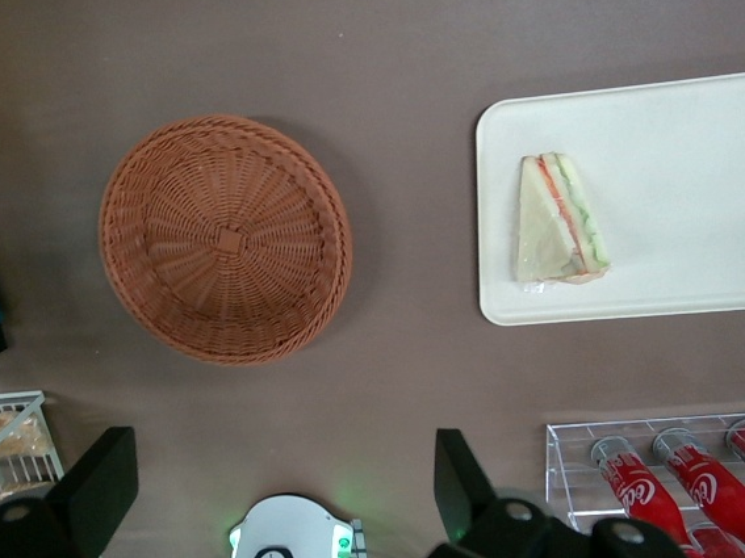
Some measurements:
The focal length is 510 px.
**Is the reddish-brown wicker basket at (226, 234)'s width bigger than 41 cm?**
no

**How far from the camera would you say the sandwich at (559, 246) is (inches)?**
22 in

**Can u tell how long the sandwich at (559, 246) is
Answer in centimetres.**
14 cm

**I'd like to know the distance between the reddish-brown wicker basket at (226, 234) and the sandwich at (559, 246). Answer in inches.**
15 in

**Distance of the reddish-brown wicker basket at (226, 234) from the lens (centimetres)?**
61 cm

